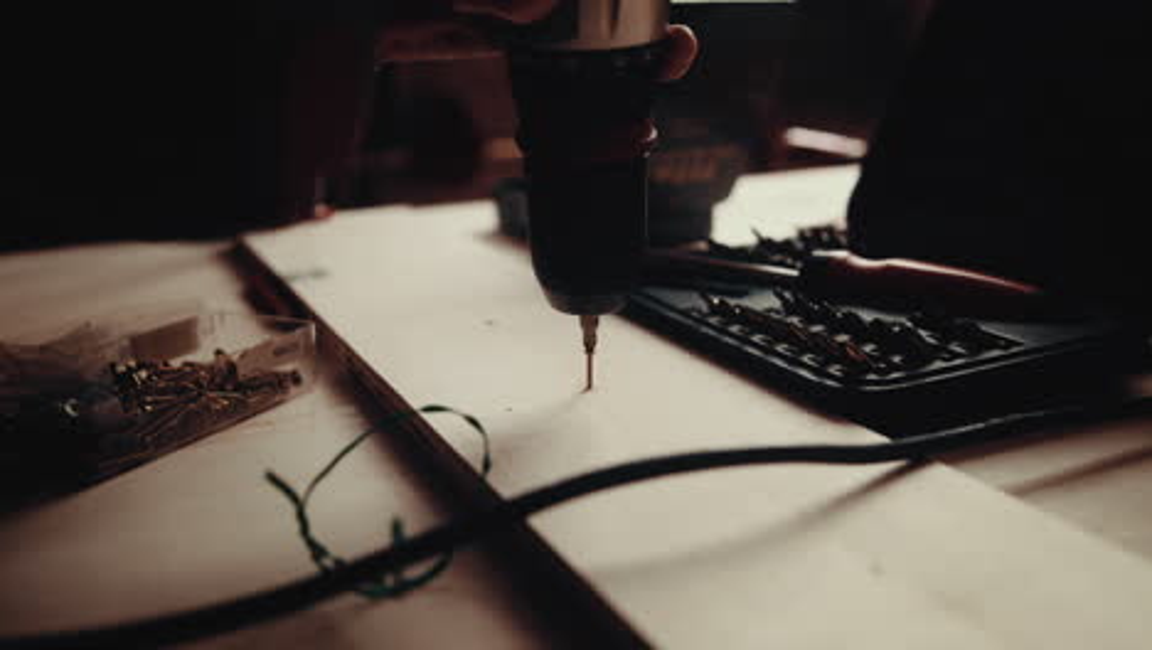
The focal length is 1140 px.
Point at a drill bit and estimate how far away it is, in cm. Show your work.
Location: (589, 348)
Endpoints: (589, 316), (589, 390)
Apparent size = 390 - 316 = 74 px
Real size ≈ 3.3 cm
Depth = focal length · real size / apparent size = 1140 · 3.3 / 74 = 50.8 cm
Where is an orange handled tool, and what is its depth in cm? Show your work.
Location: (867, 281)
Endpoints: (646, 262), (1049, 301)
Apparent size = √((1049 - 646)² + (301 - 262)²) = 405 px
Real size ≈ 18.6 cm
Depth = focal length · real size / apparent size = 1140 · 18.6 / 405 = 52.4 cm
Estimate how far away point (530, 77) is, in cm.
44.6
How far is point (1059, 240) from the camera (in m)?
0.564
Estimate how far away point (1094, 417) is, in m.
0.514
